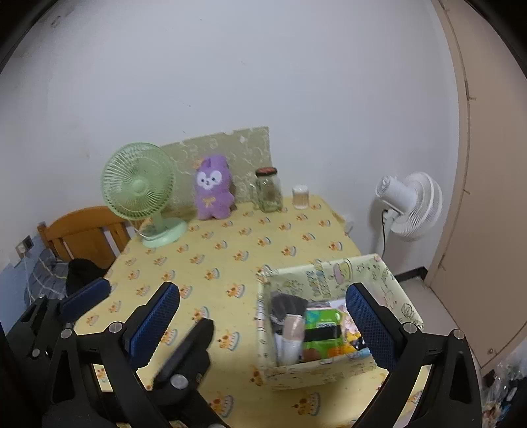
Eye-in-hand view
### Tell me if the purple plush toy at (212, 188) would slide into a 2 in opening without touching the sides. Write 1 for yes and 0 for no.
0

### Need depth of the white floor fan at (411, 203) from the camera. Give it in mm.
~606 mm

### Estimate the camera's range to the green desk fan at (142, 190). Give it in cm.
~45.3 cm

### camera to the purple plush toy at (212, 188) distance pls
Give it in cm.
~64.9 cm

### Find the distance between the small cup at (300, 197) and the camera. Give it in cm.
~66.0 cm

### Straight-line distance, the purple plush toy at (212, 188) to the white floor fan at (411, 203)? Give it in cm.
~72.5 cm

